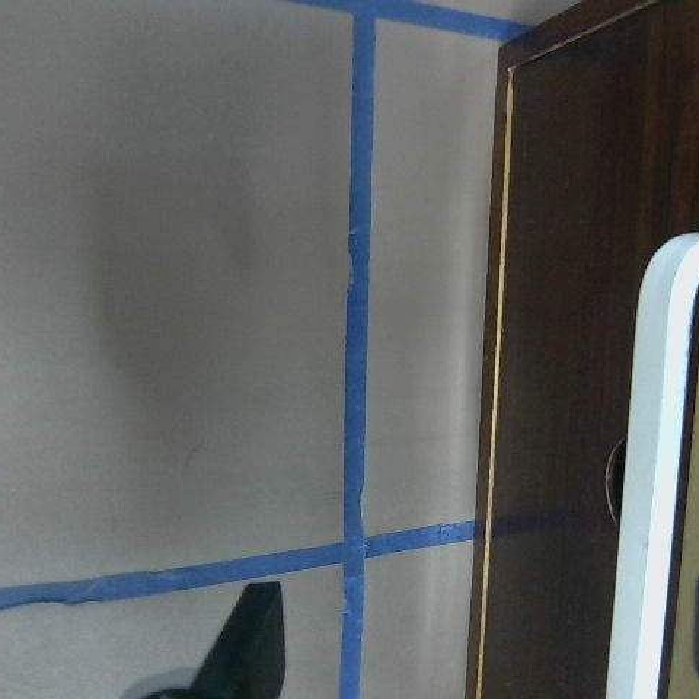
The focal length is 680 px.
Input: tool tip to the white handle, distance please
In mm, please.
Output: My estimate: 95 mm.
